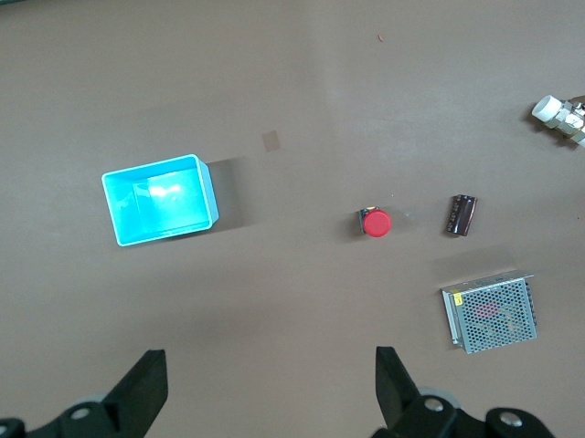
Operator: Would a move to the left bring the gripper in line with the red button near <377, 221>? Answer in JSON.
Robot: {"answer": false}
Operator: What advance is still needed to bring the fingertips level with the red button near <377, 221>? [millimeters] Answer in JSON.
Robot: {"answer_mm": 332}
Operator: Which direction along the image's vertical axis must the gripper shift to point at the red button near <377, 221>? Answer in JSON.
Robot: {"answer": "up"}
